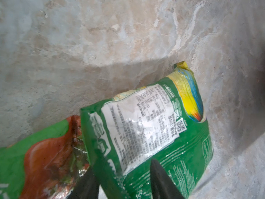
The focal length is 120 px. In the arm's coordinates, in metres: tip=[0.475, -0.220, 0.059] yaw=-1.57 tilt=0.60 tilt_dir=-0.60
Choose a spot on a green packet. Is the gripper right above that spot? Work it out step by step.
Green packet: pixel (146, 126)
Spot straight below the gripper: (124, 166)
Error right in the picture ≈ 0.020 m
Error up in the picture ≈ 0.026 m
Picture right, in the arm's axes = (cos(yaw), sin(yaw)) = (cos(-1.57), sin(-1.57)) = (0.001, -1.000)
Picture up, in the arm's axes = (-sin(yaw), cos(yaw)) = (1.000, 0.001)
Move = error right × picture right + error up × picture up = 0.020 × (0.001, -1.000) + 0.026 × (1.000, 0.001) = (0.026, -0.020) m
Goal = tip + move = (0.475, -0.220) + (0.026, -0.020) = (0.501, -0.240) m
Length of the move = √(0.026² + (-0.020)²) = 0.033 m
Lined up (within 0.02 m)? 0.033 ≥ 0.02, so no
